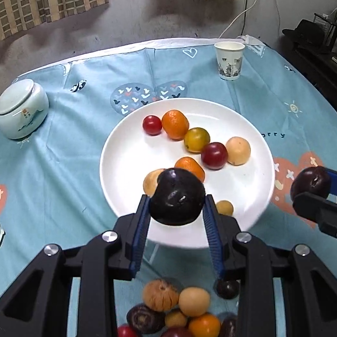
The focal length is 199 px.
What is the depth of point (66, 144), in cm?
32.4
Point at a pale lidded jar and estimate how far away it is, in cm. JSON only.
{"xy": [21, 108], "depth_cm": 29.3}
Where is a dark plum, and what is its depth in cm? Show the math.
Location: (177, 198)
Edge pixels: (168, 225), (188, 170)
Apparent size = sqrt((188 - 168)^2 + (225 - 170)^2) = 59 px
True size ≈ 3.4 cm
Depth = focal length * true size / apparent size = 199 * 3.4 / 59 = 11.5 cm
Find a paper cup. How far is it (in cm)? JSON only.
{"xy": [229, 61], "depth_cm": 40.7}
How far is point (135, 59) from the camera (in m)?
0.49
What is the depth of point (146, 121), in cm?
31.6
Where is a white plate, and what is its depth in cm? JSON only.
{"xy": [124, 150], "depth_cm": 30.4}
